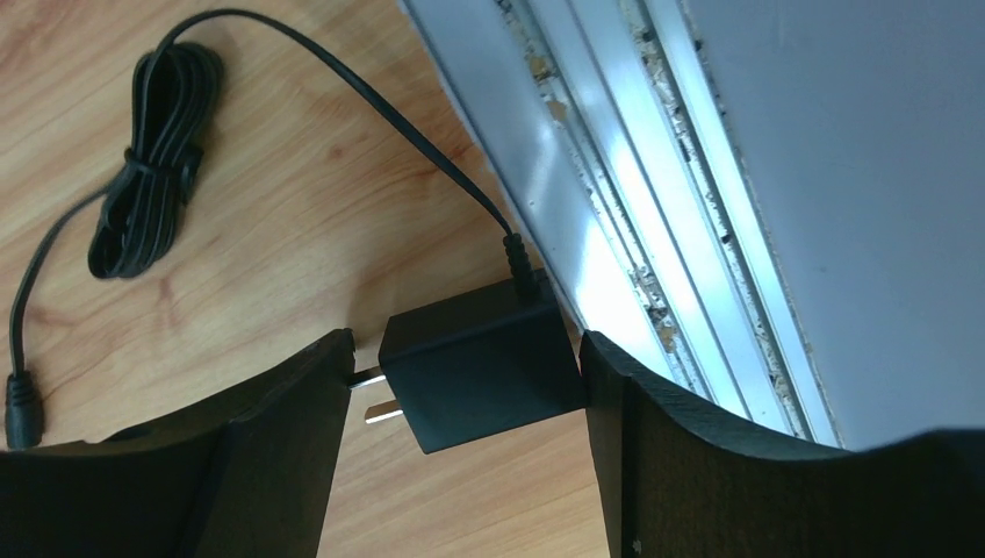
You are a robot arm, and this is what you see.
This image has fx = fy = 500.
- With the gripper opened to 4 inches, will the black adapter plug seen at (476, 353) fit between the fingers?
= yes
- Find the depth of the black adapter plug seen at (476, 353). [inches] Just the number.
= 5.1
